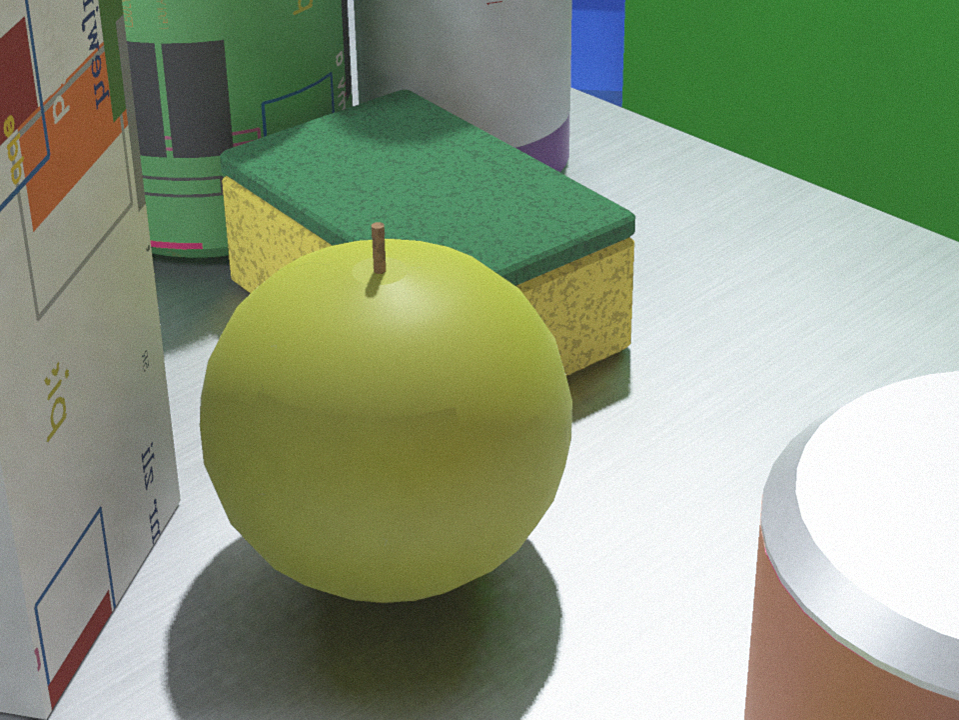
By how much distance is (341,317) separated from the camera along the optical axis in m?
0.378

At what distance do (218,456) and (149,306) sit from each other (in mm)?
41

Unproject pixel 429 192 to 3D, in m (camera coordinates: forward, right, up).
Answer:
(0.484, -0.012, 0.041)

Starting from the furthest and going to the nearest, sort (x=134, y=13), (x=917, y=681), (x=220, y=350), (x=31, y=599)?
(x=134, y=13) > (x=220, y=350) > (x=31, y=599) > (x=917, y=681)

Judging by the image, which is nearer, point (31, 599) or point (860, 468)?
point (860, 468)

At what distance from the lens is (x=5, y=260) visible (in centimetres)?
34.3

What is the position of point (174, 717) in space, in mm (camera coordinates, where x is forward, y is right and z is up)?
(385, -59, -70)

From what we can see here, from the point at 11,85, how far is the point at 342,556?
10.9 cm

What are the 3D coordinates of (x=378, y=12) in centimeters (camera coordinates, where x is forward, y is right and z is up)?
(54.0, -2.8, 9.5)

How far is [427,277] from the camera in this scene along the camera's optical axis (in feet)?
1.273

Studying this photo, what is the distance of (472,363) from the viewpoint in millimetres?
377

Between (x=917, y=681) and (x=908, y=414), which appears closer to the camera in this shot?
(x=917, y=681)

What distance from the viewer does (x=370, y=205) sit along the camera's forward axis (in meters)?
0.478

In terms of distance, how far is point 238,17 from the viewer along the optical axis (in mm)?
495

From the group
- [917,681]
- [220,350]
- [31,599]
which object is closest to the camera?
[917,681]

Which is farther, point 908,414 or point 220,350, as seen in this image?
point 220,350

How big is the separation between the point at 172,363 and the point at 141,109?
6.7 cm

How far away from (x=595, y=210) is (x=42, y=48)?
166 mm

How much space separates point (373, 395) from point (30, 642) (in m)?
0.080

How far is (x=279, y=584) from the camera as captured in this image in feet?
1.373

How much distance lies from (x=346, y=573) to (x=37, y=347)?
0.074 meters

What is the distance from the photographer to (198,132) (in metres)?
0.509

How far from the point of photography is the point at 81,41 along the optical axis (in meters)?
0.362
